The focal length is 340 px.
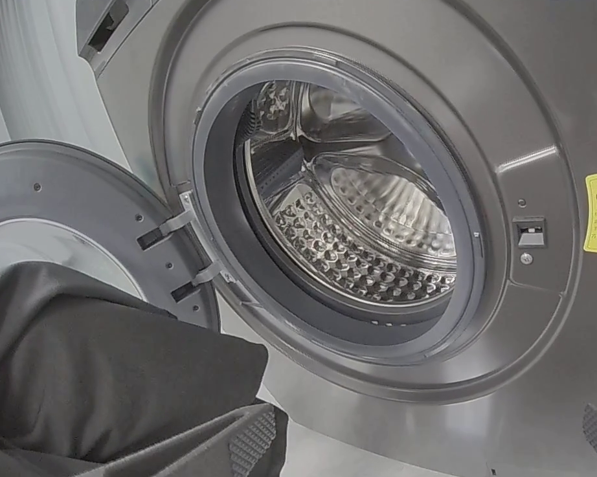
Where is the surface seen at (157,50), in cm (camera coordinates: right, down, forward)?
(-15.2, -18.1, 31.9)

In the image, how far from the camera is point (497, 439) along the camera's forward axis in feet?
1.040

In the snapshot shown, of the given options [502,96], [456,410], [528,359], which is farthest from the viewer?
[456,410]

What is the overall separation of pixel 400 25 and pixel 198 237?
1.197 feet

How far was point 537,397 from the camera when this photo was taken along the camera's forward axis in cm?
24.4

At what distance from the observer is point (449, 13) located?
0.148 meters

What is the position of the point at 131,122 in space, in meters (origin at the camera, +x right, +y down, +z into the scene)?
(-0.218, -0.142, 0.422)

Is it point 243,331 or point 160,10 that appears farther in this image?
point 243,331

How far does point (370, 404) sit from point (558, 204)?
377 mm

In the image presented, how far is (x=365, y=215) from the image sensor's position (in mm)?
661

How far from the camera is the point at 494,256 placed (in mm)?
209

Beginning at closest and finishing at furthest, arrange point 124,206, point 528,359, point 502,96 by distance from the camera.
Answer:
point 502,96
point 528,359
point 124,206

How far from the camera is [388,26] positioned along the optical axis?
0.178 meters

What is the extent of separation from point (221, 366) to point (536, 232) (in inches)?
10.43

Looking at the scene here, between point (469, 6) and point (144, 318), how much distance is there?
11.48 inches

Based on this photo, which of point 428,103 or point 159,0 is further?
point 159,0

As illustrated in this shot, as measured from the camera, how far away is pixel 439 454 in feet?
1.372

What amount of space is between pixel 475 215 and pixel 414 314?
0.672 feet

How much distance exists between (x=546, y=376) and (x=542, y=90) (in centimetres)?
24.1

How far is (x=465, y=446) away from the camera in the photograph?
14.44 inches

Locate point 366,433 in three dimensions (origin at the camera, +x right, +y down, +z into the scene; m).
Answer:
(0.095, 0.327, 0.510)

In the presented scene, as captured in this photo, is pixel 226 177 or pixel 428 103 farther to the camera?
pixel 226 177

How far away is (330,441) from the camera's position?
24.78 inches
